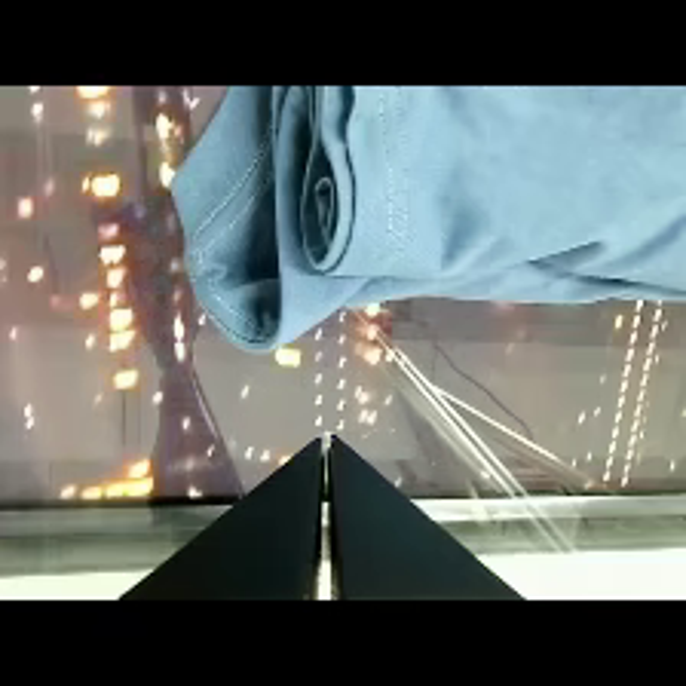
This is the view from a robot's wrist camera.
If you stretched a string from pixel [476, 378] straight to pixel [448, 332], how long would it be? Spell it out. twenty-eight millimetres
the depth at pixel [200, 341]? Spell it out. three hundred thirteen millimetres
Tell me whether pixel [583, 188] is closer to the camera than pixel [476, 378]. yep
